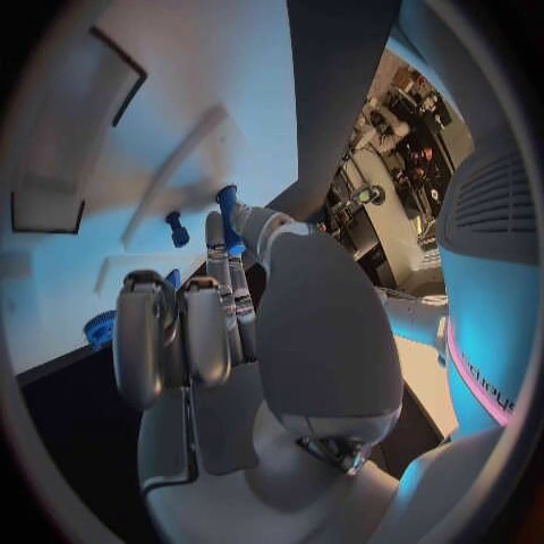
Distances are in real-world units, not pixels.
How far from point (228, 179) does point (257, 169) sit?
0.113ft

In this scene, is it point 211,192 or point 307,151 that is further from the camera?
point 307,151

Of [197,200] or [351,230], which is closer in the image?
[197,200]

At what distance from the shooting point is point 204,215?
0.460 ft

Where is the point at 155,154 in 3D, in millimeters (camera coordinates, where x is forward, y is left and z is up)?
(62, 63, 52)

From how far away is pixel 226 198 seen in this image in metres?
0.123

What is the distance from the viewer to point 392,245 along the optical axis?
2339mm

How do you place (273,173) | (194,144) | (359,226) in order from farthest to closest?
(359,226) → (273,173) → (194,144)

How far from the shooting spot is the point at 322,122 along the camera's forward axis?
13.3 centimetres

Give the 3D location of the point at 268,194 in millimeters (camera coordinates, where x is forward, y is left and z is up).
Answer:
(203, 1, 85)

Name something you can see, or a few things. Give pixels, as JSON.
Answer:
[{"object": "small blue peg", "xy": [228, 211]}]

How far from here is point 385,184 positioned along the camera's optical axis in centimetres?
205.3

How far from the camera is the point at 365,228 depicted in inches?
52.14

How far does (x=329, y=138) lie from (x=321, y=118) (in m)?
0.053

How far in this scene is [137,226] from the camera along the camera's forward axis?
87 millimetres

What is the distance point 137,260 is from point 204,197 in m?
0.083

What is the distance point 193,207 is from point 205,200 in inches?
0.48

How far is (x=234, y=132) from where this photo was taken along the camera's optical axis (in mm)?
85
